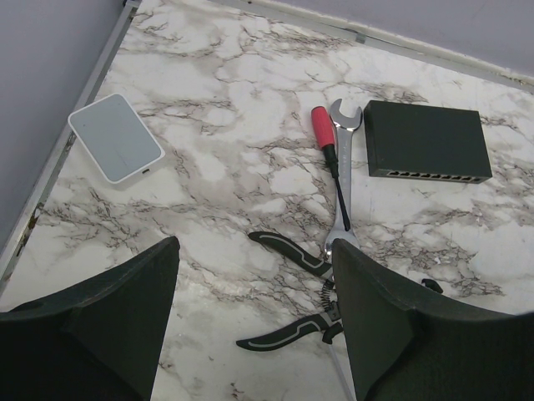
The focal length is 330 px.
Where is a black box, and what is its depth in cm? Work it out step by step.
Position in the image: (425, 142)
Endpoints: (366, 137), (485, 146)
Apparent size = √((485 - 366)² + (146 - 137)²) = 119 px
Physical size ≈ 16.0 cm
Distance from the camera = focal length × physical size / apparent size = 330 × 16.0 / 119 = 44.4 cm
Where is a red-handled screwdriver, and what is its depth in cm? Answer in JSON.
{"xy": [323, 129], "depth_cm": 41.6}
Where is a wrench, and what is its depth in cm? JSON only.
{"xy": [345, 124], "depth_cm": 43.3}
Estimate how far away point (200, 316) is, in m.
0.339
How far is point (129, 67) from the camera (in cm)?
42.4
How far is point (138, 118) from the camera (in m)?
0.383
